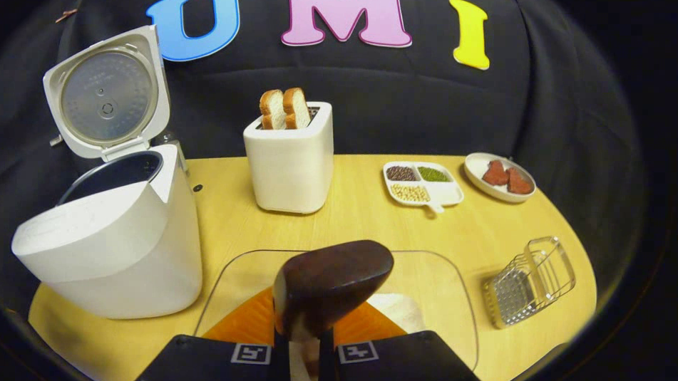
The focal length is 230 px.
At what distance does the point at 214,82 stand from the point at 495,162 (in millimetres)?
821

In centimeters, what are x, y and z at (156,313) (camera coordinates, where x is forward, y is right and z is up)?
(16.1, -20.0, -16.9)

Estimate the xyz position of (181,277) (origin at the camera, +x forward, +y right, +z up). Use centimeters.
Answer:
(17.4, -15.3, -10.3)

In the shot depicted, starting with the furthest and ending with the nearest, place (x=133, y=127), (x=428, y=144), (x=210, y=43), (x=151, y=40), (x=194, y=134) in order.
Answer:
(x=428, y=144) → (x=194, y=134) → (x=210, y=43) → (x=133, y=127) → (x=151, y=40)

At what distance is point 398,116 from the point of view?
2.102 feet

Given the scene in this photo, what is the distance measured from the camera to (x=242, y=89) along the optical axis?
1.744 feet

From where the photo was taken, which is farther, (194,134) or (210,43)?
(194,134)

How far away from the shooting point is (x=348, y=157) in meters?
0.568

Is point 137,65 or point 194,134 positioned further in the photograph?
point 194,134

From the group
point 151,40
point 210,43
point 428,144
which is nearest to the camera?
point 151,40

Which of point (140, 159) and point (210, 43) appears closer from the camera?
point (140, 159)

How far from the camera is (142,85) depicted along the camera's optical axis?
0.735ft

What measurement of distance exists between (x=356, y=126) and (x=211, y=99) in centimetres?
43.4

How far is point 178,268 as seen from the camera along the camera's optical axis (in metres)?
0.172

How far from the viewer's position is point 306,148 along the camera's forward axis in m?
0.307

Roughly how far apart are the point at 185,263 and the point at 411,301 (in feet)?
0.825

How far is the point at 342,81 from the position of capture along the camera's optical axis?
0.560 meters

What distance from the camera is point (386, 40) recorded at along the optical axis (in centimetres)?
48.9

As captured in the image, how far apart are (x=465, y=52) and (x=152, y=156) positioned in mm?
871

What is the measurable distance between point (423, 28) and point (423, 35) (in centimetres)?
2.7

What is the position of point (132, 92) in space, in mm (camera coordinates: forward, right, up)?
(221, -326, 184)

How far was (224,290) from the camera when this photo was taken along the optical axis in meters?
0.237

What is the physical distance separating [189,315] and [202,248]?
0.133 metres
